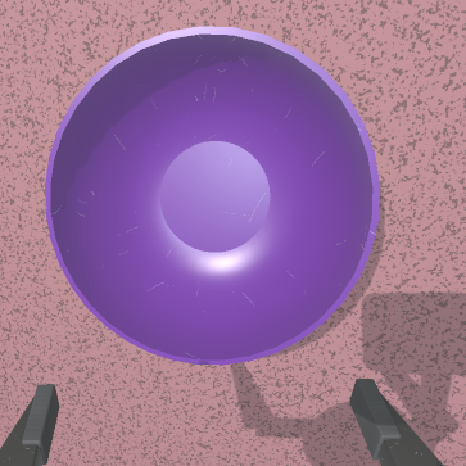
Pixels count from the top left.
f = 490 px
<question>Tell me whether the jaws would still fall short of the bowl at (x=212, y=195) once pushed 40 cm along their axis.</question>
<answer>No</answer>
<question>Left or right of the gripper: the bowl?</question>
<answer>Right</answer>
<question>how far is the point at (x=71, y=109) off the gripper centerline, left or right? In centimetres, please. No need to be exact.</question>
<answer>Left: 6 cm</answer>
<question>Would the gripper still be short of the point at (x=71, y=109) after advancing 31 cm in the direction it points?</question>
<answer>No</answer>
